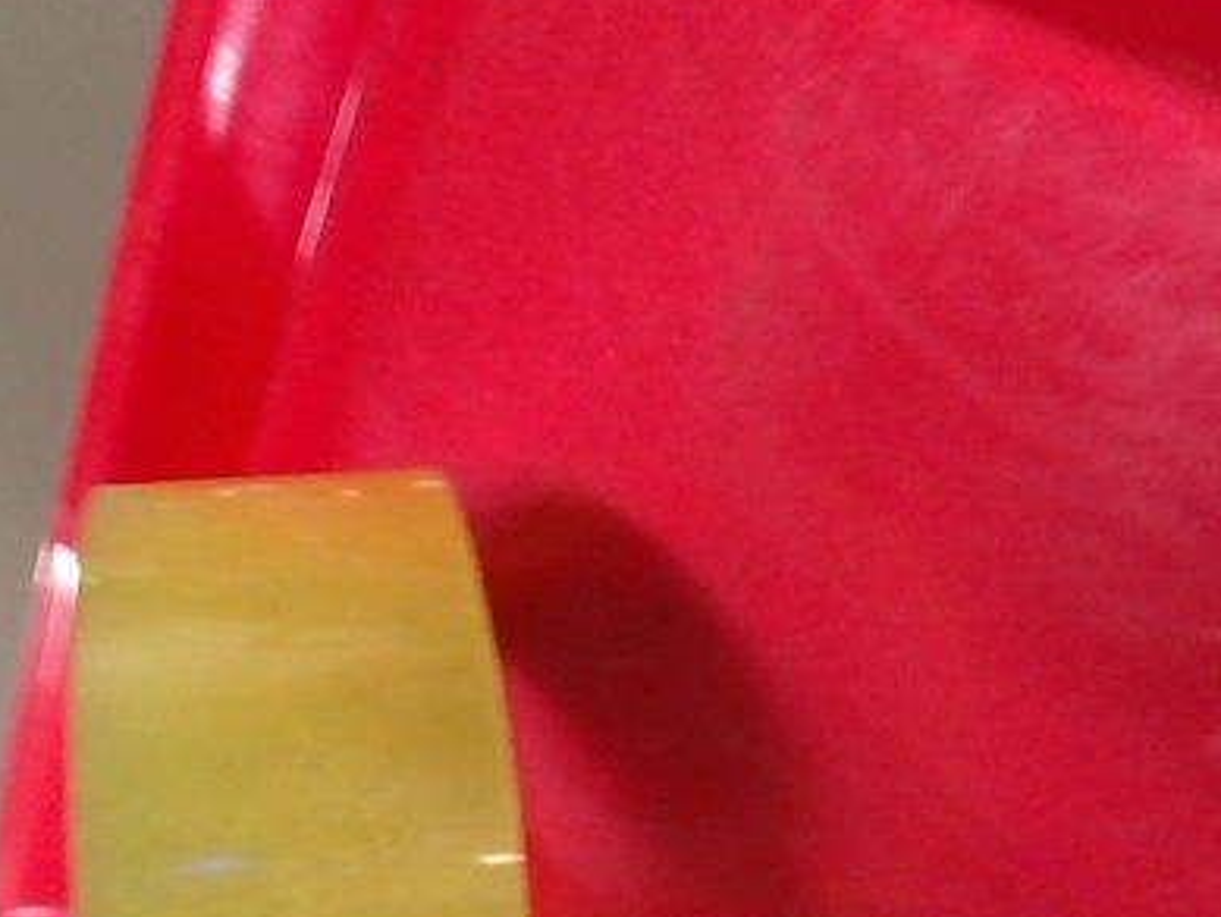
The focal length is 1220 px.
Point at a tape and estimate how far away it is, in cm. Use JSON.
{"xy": [299, 862], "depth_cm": 12.2}
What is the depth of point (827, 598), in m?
0.18
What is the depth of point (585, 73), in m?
0.19
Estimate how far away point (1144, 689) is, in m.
0.15
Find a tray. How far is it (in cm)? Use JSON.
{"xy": [996, 438], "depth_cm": 15.8}
